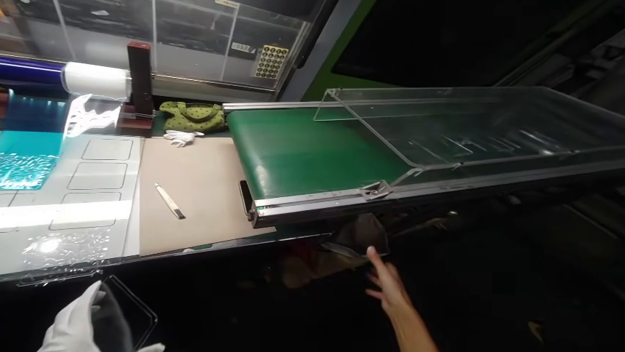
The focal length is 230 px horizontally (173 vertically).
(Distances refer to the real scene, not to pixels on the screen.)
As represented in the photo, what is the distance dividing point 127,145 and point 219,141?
0.296m

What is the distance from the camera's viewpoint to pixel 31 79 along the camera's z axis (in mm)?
375

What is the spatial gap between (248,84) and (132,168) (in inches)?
23.03

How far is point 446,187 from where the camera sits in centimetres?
59.0

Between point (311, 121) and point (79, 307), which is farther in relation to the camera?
point (311, 121)

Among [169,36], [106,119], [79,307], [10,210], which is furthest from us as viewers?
[169,36]

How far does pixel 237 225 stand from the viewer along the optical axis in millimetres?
558

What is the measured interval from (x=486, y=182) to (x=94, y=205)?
3.028ft

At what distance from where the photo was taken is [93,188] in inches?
17.35

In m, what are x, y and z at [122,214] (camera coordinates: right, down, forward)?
(-0.426, 0.120, 0.434)

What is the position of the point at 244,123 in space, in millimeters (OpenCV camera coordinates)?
(-186, -191, 583)

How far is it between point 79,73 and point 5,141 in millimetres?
304

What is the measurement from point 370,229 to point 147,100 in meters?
1.008

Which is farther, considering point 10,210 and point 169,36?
point 169,36

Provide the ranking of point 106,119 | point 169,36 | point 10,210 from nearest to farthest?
point 10,210, point 106,119, point 169,36

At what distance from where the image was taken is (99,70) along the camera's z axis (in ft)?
1.451

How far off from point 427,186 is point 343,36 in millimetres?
767

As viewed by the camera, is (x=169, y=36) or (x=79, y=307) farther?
(x=169, y=36)

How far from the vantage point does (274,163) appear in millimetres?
517

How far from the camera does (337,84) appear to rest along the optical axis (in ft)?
3.331

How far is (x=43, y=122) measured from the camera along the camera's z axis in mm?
429

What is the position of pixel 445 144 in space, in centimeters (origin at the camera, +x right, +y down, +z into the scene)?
(35.6, -12.2, 73.7)

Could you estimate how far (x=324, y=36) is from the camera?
77.3 cm
